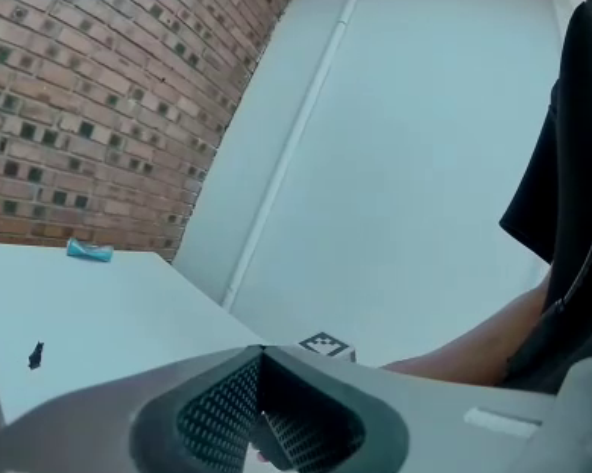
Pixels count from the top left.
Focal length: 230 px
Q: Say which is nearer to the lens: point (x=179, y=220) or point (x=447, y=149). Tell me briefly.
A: Point (x=447, y=149).
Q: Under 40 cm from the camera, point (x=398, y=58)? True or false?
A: False
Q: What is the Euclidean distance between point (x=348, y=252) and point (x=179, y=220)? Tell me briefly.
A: About 77.5 cm, straight-line.
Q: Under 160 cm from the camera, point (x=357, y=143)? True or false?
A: True
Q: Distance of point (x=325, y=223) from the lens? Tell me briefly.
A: It's about 79.7 cm away.
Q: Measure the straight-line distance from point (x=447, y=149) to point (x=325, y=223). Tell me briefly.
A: Somewhere around 47.7 cm.
